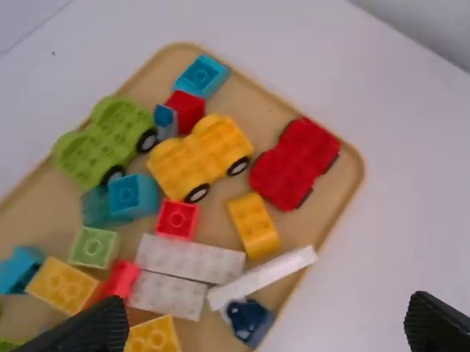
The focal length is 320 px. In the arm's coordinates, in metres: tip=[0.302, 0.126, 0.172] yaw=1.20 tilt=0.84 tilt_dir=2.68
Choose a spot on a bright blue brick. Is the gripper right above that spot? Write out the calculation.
Bright blue brick: pixel (200, 77)
Spot straight below the gripper: (246, 318)
Error right in the image ≈ -0.053 m
Error up in the image ≈ 0.240 m
Image right, in the arm's axes = (cos(yaw), sin(yaw)) = (cos(1.20), sin(1.20)) = (0.362, 0.932)
Image up, in the arm's axes = (-sin(yaw), cos(yaw)) = (-0.932, 0.362)
Move = error right · image right + error up · image up = -0.053 · (0.362, 0.932) + 0.240 · (-0.932, 0.362) = (-0.243, 0.037) m
Goal = tip + move = (0.302, 0.126) + (-0.243, 0.037) = (0.059, 0.163) m
Length of the move = √((-0.243)² + 0.037²) = 0.246 m
Lined up (within 0.02 m)? 0.246 ≥ 0.02, so no
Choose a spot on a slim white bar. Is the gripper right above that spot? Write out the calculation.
Slim white bar: pixel (267, 277)
Spot straight below the gripper: (246, 318)
Error right in the image ≈ 0.017 m
Error up in the image ≈ 0.033 m
Image right, in the arm's axes = (cos(yaw), sin(yaw)) = (cos(1.20), sin(1.20)) = (0.362, 0.932)
Image up, in the arm's axes = (-sin(yaw), cos(yaw)) = (-0.932, 0.362)
Move = error right · image right + error up · image up = 0.017 · (0.362, 0.932) + 0.033 · (-0.932, 0.362) = (-0.025, 0.028) m
Goal = tip + move = (0.302, 0.126) + (-0.025, 0.028) = (0.277, 0.154) m
Length of the move = √((-0.025)² + 0.028²) = 0.038 m
Lined up (within 0.02 m)? 0.038 ≥ 0.02, so no
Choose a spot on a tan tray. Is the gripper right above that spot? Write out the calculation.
Tan tray: pixel (338, 192)
Spot straight below the gripper: (246, 318)
Error right in the image ≈ 0.096 m
Error up in the image ≈ 0.123 m
Image right, in the arm's axes = (cos(yaw), sin(yaw)) = (cos(1.20), sin(1.20)) = (0.362, 0.932)
Image up, in the arm's axes = (-sin(yaw), cos(yaw)) = (-0.932, 0.362)
Move = error right · image right + error up · image up = 0.096 · (0.362, 0.932) + 0.123 · (-0.932, 0.362) = (-0.080, 0.134) m
Goal = tip + move = (0.302, 0.126) + (-0.080, 0.134) = (0.222, 0.260) m
Length of the move = √((-0.080)² + 0.134²) = 0.156 m
Lined up (within 0.02 m)? 0.156 ≥ 0.02, so no
